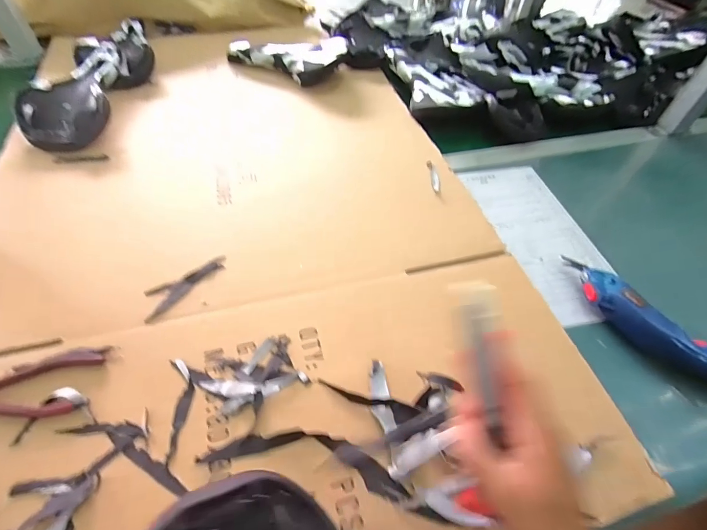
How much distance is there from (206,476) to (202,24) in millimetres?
959

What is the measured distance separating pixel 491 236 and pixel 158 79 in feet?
2.341

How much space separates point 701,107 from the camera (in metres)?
0.676

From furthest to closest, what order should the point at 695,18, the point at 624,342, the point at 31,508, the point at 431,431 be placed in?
the point at 695,18, the point at 624,342, the point at 31,508, the point at 431,431

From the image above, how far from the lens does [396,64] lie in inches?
30.25

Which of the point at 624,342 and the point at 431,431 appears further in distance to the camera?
the point at 624,342

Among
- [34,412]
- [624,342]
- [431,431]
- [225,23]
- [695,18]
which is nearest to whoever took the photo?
[431,431]

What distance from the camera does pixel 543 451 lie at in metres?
0.225

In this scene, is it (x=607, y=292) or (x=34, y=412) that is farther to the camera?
(x=607, y=292)

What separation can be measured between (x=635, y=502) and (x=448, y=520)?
17.1 centimetres

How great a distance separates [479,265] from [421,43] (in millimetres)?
662

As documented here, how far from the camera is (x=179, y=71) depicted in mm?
750

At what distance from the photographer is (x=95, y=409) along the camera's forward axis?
1.121 ft

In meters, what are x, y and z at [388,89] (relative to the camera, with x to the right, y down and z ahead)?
(0.075, -0.372, 0.758)

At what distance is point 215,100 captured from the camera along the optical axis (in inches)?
28.17

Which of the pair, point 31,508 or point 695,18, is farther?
point 695,18

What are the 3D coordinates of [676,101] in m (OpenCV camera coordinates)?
(0.642, -0.324, 0.710)

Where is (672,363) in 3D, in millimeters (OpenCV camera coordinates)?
(367, 113, 412)

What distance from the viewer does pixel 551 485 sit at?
0.708 feet

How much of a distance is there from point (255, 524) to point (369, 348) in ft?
0.659

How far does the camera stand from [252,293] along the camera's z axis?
43.2cm

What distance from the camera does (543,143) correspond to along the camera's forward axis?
26.96 inches

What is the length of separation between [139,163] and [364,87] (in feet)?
1.518
